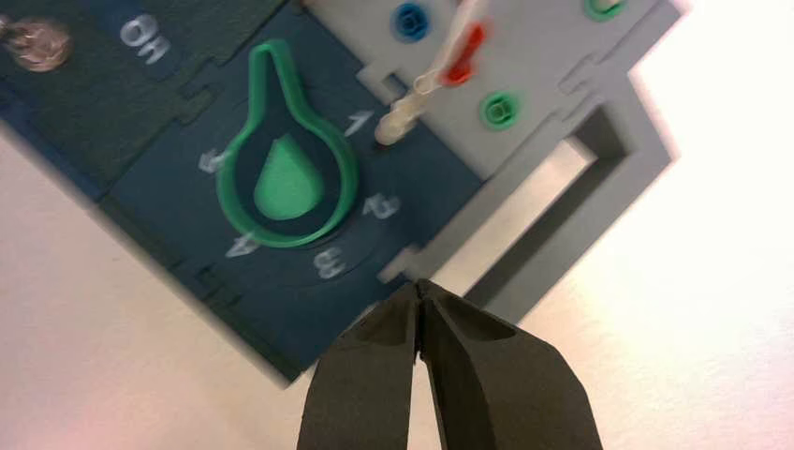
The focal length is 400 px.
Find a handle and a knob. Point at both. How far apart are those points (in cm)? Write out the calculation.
Handle: at (526, 208), depth ~ 22.6 cm
Knob: at (286, 184), depth ~ 13.9 cm
Gap across the image ~ 11.3 cm
Depth gap = 22.6 - 13.9 = 8.7 cm
Distance = sqrt(gap across the image**2 + depth gap**2) = sqrt(11.3**2 + 8.7**2) = 14.3 cm
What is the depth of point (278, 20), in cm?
13.5
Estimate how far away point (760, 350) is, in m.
0.239
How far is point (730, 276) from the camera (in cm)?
23.5
